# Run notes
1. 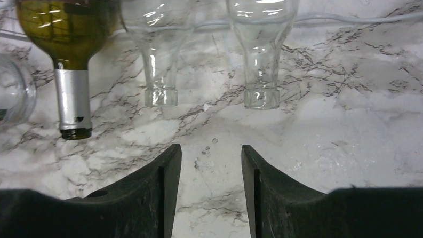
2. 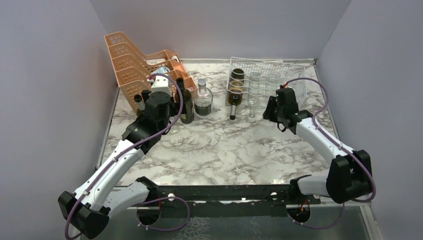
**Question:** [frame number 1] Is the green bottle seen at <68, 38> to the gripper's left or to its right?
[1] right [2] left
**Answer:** [2] left

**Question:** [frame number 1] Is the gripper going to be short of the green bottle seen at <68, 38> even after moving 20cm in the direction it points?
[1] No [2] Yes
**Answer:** [1] No

